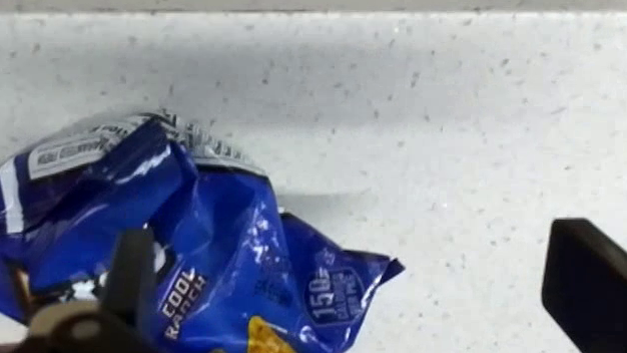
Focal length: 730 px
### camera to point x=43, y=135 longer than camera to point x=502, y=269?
no

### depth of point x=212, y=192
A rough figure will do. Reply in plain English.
Its depth is about 242 millimeters.

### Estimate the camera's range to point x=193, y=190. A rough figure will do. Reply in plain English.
Looks like 235 millimeters.

